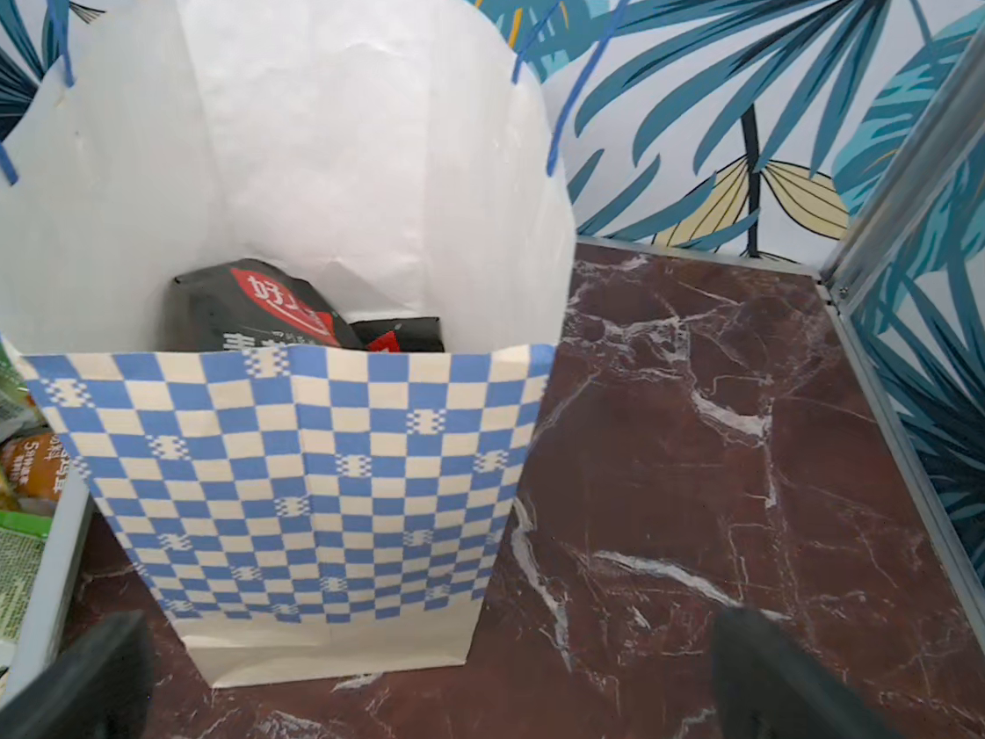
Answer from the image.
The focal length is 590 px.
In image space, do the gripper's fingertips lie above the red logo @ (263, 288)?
no
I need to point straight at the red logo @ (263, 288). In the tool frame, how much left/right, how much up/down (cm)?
left 12.2 / down 9.7
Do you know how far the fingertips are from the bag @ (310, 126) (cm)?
36.2
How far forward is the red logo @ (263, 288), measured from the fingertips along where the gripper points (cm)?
32.4
